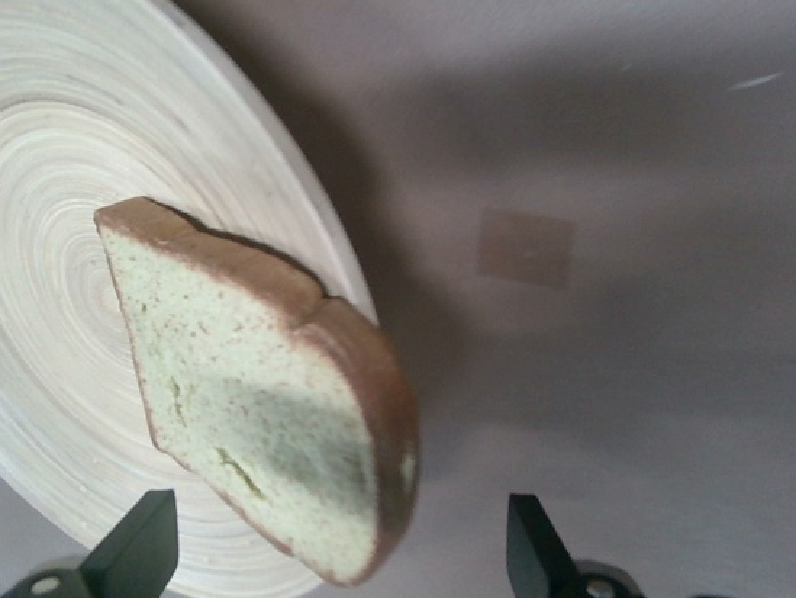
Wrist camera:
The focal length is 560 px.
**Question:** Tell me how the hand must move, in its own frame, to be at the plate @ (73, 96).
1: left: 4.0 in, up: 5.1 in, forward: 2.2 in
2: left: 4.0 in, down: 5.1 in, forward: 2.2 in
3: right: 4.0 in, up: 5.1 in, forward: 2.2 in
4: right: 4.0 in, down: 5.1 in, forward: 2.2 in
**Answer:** 1

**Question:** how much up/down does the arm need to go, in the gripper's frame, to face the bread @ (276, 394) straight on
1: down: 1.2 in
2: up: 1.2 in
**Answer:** 2

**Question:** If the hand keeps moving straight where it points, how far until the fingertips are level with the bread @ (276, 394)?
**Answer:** 0.4 in

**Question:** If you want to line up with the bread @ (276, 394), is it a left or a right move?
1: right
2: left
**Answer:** 2

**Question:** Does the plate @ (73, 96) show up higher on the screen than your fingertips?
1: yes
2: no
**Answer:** 1

